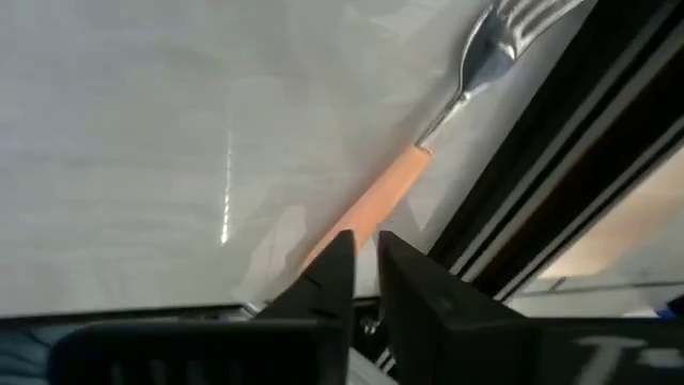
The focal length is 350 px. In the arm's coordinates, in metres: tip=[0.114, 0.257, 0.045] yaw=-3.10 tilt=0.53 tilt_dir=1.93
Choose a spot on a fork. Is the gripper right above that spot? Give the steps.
Fork: at (429, 139)
Where the gripper would land: (353, 180)
Error right in the picture ≈ 0.024 m
Error up in the picture ≈ 0.018 m
Picture right, in the arm's axes = (cos(yaw), sin(yaw)) = (cos(-3.10), sin(-3.10)) = (-0.999, -0.042)
Picture up, in the arm's axes = (-sin(yaw), cos(yaw)) = (0.042, -0.999)
Move = error right × picture right + error up × picture up = 0.024 × (-0.999, -0.042) + 0.018 × (0.042, -0.999) = (-0.023, -0.019) m
Goal = tip + move = (0.114, 0.257) + (-0.023, -0.019) = (0.091, 0.238) m
Length of the move = √((-0.023)² + (-0.019)²) = 0.030 m
Lined up (within 0.02 m)? 0.030 ≥ 0.02, so no
